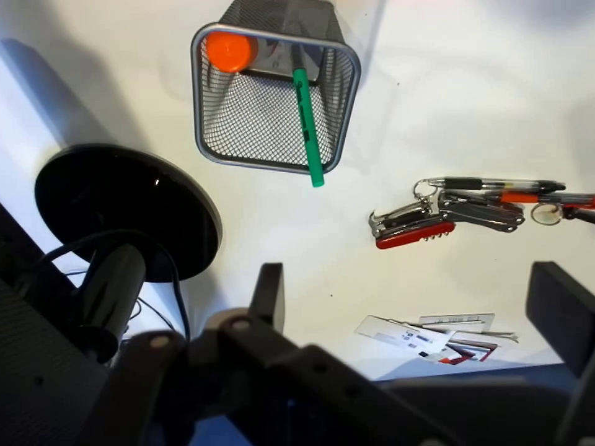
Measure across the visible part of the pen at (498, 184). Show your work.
Physical size: about 13.9 cm
Opposite edges: (427, 182), (565, 187)
Size in pixels = sqrt((565 - 427)^2 + (187 - 182)^2) = 138 px
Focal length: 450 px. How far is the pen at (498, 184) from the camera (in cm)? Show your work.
Distance = focal length * physical size / size in pixels = 450 * 13.9 / 138 = 45.3 cm
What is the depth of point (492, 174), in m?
0.458
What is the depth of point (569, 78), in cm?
38.2
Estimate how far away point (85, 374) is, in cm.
38.4
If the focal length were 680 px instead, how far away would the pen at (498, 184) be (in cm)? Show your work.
Distance = focal length * physical size / size in pixels = 680 * 13.9 / 138 = 68.5 cm
